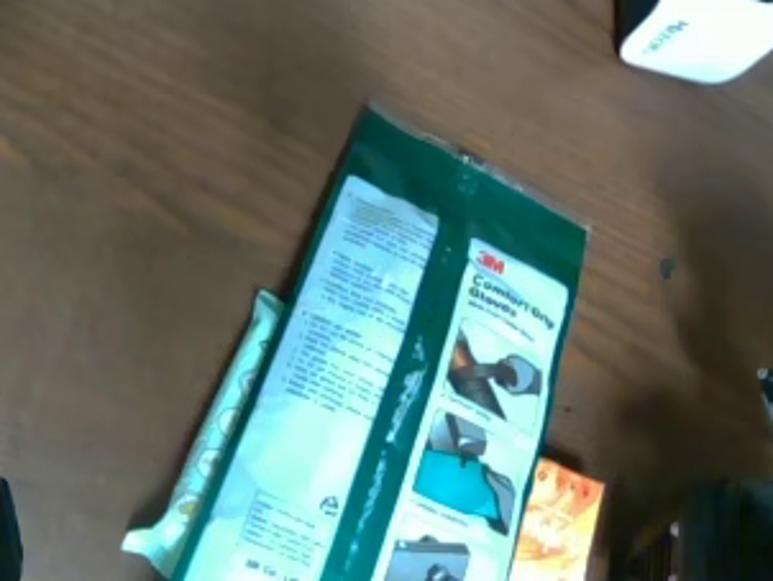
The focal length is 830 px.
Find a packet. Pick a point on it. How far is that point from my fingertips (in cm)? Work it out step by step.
Where the fingertips would meet: at (347, 523), depth ≈ 9.5 cm
Packet: at (154, 543), depth ≈ 34.3 cm
Ahead = object depth − fingertip depth = 34.3 − 9.5 = 24.8 cm
Right of the fingertips ≈ -8.3 cm
Down from the fingertips ≈ 9.7 cm
Straight-line distance = √(ahead² + right² + down²) = √(24.8² + (-8.3)² + 9.7²) = 27.9 cm
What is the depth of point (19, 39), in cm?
38.4
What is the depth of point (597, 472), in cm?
43.2
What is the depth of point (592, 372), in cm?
44.7
